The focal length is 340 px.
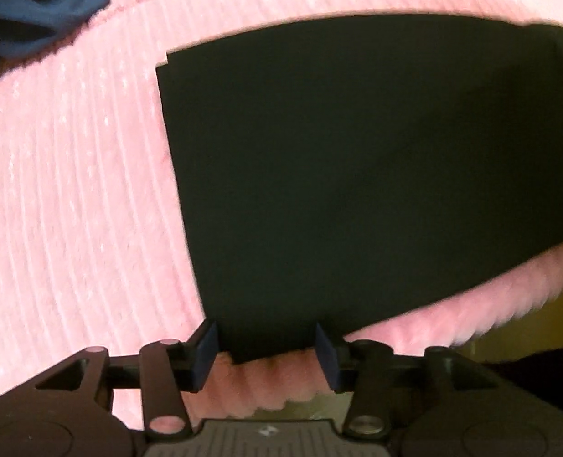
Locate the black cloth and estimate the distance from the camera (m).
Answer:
[364,173], 0.194 m

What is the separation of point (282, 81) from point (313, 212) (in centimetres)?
9.1

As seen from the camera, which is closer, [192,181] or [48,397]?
[48,397]

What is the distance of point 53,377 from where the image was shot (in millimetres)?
74

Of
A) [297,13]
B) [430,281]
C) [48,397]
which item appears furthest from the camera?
[297,13]

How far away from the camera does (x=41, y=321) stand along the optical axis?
19.4 centimetres

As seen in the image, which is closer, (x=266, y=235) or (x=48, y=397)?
(x=48, y=397)

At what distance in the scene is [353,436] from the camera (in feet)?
0.19

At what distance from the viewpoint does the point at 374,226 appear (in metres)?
0.19

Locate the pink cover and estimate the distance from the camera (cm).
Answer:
(45, 209), 21.2 cm

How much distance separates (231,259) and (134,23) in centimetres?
24.1

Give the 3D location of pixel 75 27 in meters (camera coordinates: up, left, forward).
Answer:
(0.205, 0.199, 0.250)

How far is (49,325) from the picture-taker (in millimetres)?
193

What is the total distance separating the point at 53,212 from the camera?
0.693 ft

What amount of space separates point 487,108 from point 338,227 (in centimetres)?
14.6

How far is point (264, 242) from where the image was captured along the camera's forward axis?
0.620ft

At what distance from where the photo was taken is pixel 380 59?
20.9 cm

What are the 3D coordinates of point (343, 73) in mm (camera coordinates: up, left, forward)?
(103, -41, 208)

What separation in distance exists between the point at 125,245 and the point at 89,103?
12.9 centimetres
